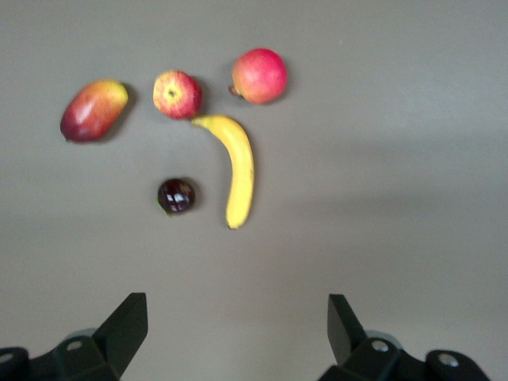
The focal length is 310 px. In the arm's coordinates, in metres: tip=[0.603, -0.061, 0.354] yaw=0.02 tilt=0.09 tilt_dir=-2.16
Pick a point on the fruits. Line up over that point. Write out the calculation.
Fruits: pixel (239, 198)
Spot straight below the gripper: (261, 196)
Error right in the image ≈ -0.034 m
Error up in the image ≈ 0.003 m
Image right, in the arm's axes = (cos(yaw), sin(yaw)) = (cos(0.02), sin(0.02)) = (1.000, 0.020)
Image up, in the arm's axes = (-sin(yaw), cos(yaw)) = (-0.020, 1.000)
Move = error right × image right + error up × image up = -0.034 × (1.000, 0.020) + 0.003 × (-0.020, 1.000) = (-0.034, 0.002) m
Target = tip + move = (0.603, -0.061) + (-0.034, 0.002) = (0.569, -0.059) m
Length of the move = √((-0.034)² + 0.002²) = 0.034 m
Lined up before moving (within 0.02 m)? 0.034 ≥ 0.02, so no
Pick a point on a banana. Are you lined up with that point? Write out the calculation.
Banana: pixel (235, 167)
Spot straight below the gripper: (261, 196)
Error right in the image ≈ -0.038 m
Error up in the image ≈ 0.053 m
Image right, in the arm's axes = (cos(yaw), sin(yaw)) = (cos(0.02), sin(0.02)) = (1.000, 0.020)
Image up, in the arm's axes = (-sin(yaw), cos(yaw)) = (-0.020, 1.000)
Move = error right × image right + error up × image up = -0.038 × (1.000, 0.020) + 0.053 × (-0.020, 1.000) = (-0.039, 0.052) m
Target = tip + move = (0.603, -0.061) + (-0.039, 0.052) = (0.564, -0.009) m
Length of the move = √((-0.039)² + 0.052²) = 0.065 m
Lined up (within 0.02 m)? 0.065 ≥ 0.02, so no
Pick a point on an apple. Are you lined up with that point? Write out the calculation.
Apple: pixel (176, 93)
Spot straight below the gripper: (261, 196)
Error right in the image ≈ -0.114 m
Error up in the image ≈ 0.162 m
Image right, in the arm's axes = (cos(yaw), sin(yaw)) = (cos(0.02), sin(0.02)) = (1.000, 0.020)
Image up, in the arm's axes = (-sin(yaw), cos(yaw)) = (-0.020, 1.000)
Move = error right × image right + error up × image up = -0.114 × (1.000, 0.020) + 0.162 × (-0.020, 1.000) = (-0.117, 0.160) m
Target = tip + move = (0.603, -0.061) + (-0.117, 0.160) = (0.486, 0.099) m
Length of the move = √((-0.117)² + 0.160²) = 0.198 m
Lined up (within 0.02 m)? 0.198 ≥ 0.02, so no
